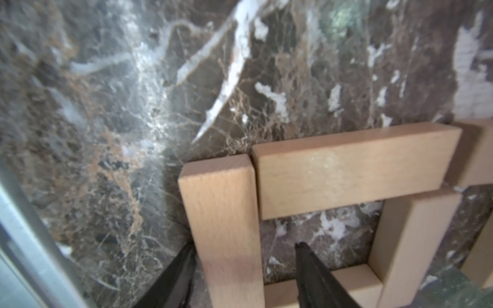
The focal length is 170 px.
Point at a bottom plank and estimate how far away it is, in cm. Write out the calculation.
Pixel: (224, 208)
Opposite edges: (192, 236), (259, 230)
Apparent span = sqrt((259 - 192)^2 + (236 - 230)^2) = 67 px
Actual span ≈ 3.0 cm
Distance = focal length * actual span / apparent span = 170 * 3.0 / 67 = 7.6 cm
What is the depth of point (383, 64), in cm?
7.4
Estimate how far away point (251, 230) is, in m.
0.08
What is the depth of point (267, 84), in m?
0.07
